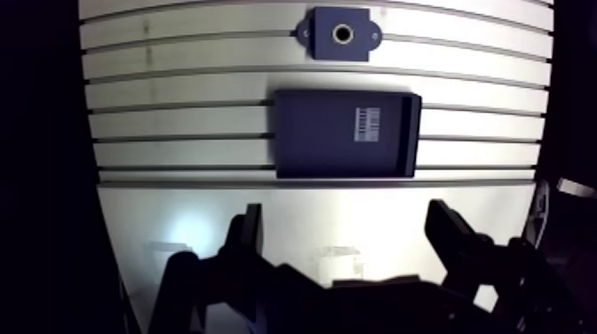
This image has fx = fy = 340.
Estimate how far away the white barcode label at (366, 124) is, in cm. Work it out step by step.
Actual size ≈ 5.1 cm
Edges: (366, 107), (366, 141)
Apparent size = 141 - 107 = 34 px
Distance from the camera = focal length * actual size / apparent size = 340 * 5.1 / 34 = 51.0 cm
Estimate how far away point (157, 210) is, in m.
0.537
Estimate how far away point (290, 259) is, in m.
0.572
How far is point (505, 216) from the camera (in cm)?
53.7
